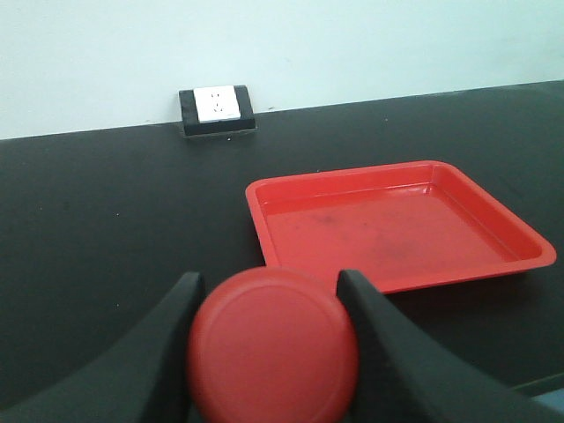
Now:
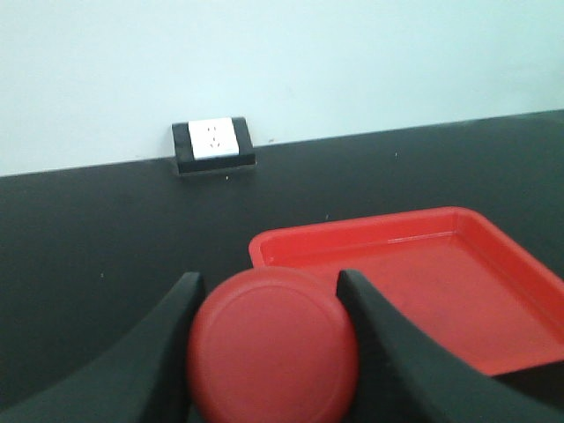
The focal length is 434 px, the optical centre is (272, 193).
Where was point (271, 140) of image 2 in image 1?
[271, 108]
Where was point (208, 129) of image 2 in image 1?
[212, 95]
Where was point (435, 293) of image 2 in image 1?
[408, 229]
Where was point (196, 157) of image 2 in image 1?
[200, 121]
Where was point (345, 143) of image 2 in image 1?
[339, 110]
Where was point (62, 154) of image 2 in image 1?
[78, 118]
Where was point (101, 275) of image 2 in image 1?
[118, 215]
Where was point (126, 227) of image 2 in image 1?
[138, 179]
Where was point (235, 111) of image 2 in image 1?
[237, 79]
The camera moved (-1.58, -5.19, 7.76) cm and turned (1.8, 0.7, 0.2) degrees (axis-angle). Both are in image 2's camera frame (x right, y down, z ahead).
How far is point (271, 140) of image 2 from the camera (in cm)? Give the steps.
In image 1: (271, 108)
Lens distortion: small
Corrected for the turn = (271, 108) rotated by (-1.8, -0.7, -0.2) degrees = (265, 122)
Parallax in y = 122 - 140 = -18 px
Pixels from centre = 122 - 193 = -71 px
Depth = (focal length * move down - pixels from centre * move ahead) / parallax = (434 * (-5.19) - (-71) * 7.76) / (-18) = (-2252.46 - (-550.96)) / (-18) = -1701.5 / (-18) = 94.5 cm
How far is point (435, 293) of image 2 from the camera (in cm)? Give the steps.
In image 1: (408, 229)
Lens distortion: small
Corrected for the turn = (408, 229) rotated by (-1.8, -0.7, -0.2) degrees = (403, 242)
Parallax in y = 242 - 293 = -51 px
Pixels from centre = 242 - 193 = 49 px
Depth = (focal length * move down - pixels from centre * move ahead) / parallax = (434 * (-5.19) - 49 * 7.76) / (-51) = (-2252.46 - 380.24) / (-51) = -2632.7 / (-51) = 51.6 cm
